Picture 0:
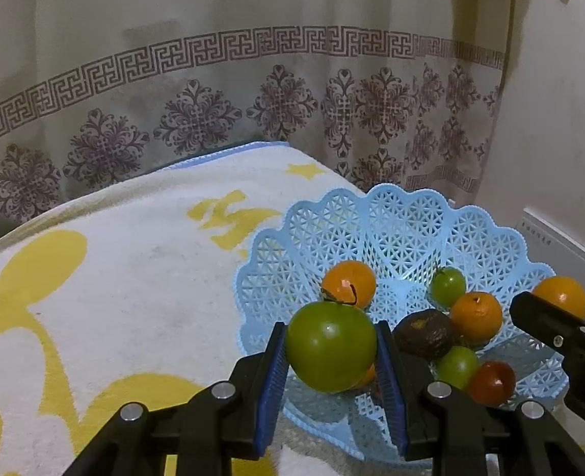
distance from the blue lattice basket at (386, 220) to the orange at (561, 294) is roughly 16.0 cm
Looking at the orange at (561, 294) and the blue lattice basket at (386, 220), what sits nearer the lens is the orange.
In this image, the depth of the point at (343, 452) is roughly 14.3 cm.
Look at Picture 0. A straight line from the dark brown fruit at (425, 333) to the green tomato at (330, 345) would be 9.9 cm long.
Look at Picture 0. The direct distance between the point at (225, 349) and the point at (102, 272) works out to 16.1 cm.
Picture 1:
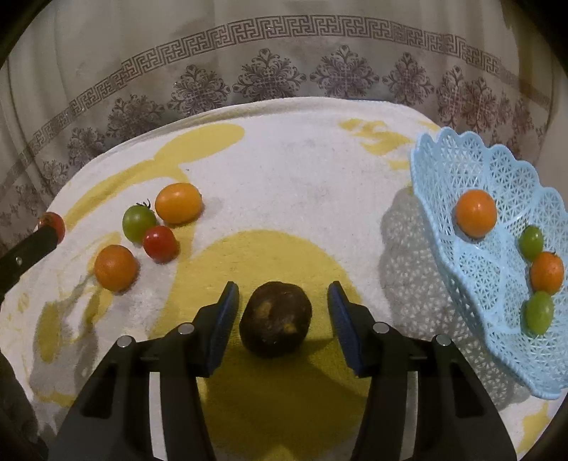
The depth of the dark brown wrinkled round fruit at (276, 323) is 9.4 cm.
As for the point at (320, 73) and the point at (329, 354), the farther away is the point at (320, 73).
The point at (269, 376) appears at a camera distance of 9.7 cm.
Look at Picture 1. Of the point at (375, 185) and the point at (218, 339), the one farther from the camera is the point at (375, 185).
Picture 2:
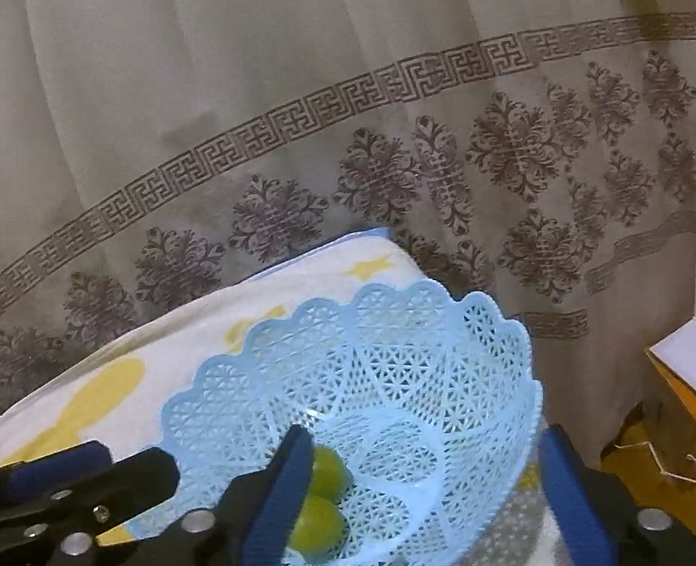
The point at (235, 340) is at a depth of 40.3 cm.
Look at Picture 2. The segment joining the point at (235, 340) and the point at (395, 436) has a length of 21.5 cm.
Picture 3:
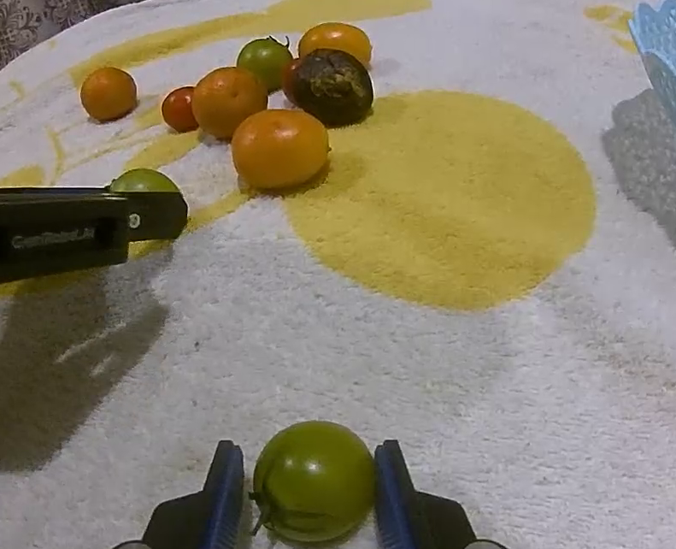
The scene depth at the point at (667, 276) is 15.4 cm.
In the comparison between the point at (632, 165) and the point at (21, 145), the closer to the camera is the point at (632, 165).
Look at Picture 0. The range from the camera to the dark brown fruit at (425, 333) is 17.1 cm.
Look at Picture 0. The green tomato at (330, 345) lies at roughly 10.1 cm from the camera.
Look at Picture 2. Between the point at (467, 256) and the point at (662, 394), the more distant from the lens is the point at (662, 394).
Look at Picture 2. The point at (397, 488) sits 20.2 cm from the camera.
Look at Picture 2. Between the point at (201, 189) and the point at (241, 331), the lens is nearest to the point at (241, 331).
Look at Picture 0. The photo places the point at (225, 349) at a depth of 20.4 cm.
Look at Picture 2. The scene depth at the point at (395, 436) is 23.5 cm.
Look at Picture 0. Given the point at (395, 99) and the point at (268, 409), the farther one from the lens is the point at (395, 99).
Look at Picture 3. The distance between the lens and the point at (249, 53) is 29.7 cm.
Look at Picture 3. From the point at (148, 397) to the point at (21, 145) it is 26.0 cm.
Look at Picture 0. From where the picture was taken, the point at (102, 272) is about 26.8 cm away.
